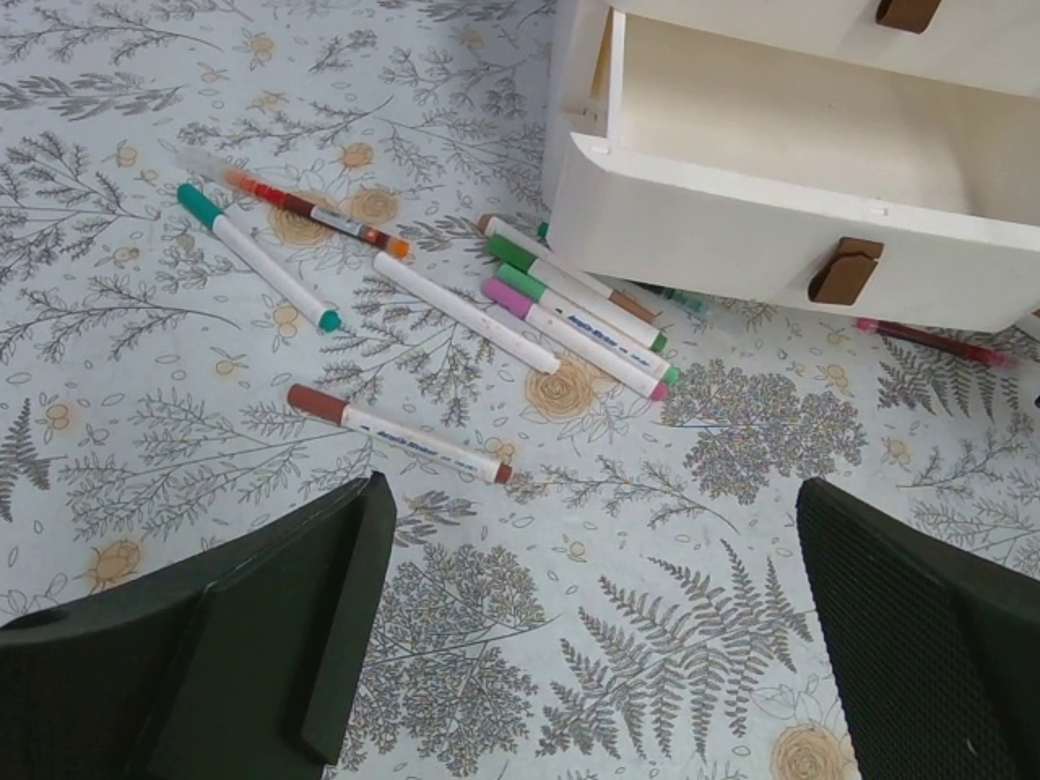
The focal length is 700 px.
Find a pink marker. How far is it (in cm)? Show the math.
Pixel: (504, 296)
Edges: (484, 283), (666, 397)
Apparent size = √((666 - 484)² + (397 - 283)²) = 215 px
Actual size ≈ 12.6 cm
Distance from the camera = focal length × actual size / apparent size = 700 × 12.6 / 215 = 41.0 cm
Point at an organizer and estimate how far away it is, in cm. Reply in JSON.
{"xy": [782, 129], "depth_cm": 39.3}
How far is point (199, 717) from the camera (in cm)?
7.8
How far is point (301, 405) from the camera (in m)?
0.366
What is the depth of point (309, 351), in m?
0.382
